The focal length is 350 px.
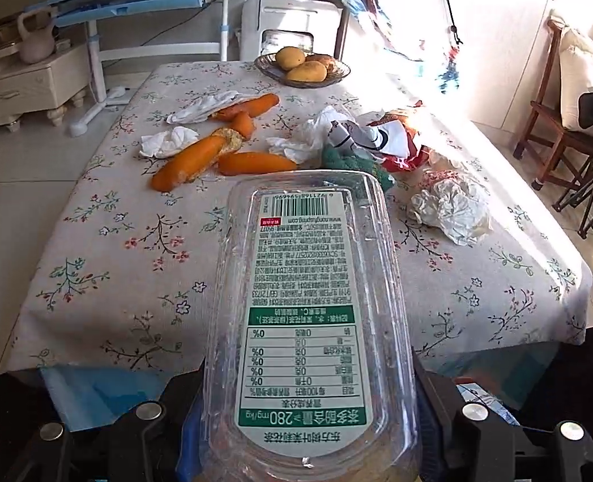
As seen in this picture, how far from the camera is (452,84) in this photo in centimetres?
116.5

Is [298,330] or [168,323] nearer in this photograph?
[298,330]

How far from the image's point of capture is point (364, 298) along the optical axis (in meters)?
0.087

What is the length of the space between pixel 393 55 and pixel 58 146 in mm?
1312

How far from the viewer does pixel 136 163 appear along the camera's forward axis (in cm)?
30.8

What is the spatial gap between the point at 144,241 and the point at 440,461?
23.5 centimetres

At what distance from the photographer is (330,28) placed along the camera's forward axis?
3.621ft

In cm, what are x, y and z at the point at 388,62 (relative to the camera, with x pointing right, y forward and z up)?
(33.3, 113.9, 66.1)

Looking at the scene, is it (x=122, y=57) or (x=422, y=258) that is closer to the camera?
(x=422, y=258)

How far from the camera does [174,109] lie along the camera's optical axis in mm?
398

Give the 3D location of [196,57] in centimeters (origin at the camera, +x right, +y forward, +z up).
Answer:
(-43.1, 130.5, 78.4)

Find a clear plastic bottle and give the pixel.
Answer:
(310,317)

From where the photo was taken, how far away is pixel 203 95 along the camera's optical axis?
43.2 cm

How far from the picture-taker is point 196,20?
1230 mm

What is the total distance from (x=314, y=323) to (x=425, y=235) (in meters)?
0.217

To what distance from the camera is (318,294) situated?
0.283 ft

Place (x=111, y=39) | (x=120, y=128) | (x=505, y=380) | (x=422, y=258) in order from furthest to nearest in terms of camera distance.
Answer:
(x=111, y=39) > (x=120, y=128) > (x=505, y=380) > (x=422, y=258)

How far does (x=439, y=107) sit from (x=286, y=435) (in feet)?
1.771
